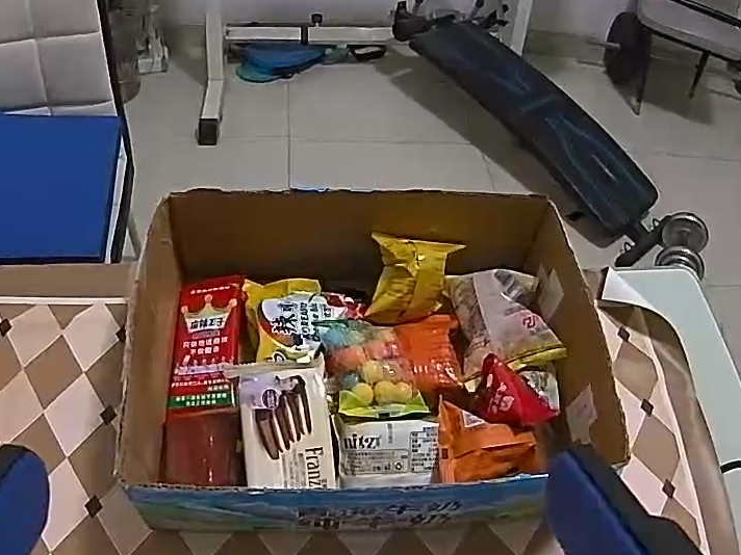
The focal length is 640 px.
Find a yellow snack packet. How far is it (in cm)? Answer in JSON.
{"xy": [413, 265], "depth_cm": 51.1}
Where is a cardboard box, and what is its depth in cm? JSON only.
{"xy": [205, 232], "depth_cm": 54.4}
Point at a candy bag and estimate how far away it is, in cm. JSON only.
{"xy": [494, 312], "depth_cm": 48.3}
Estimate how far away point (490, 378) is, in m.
0.459
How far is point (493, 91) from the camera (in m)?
1.736
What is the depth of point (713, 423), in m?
0.490
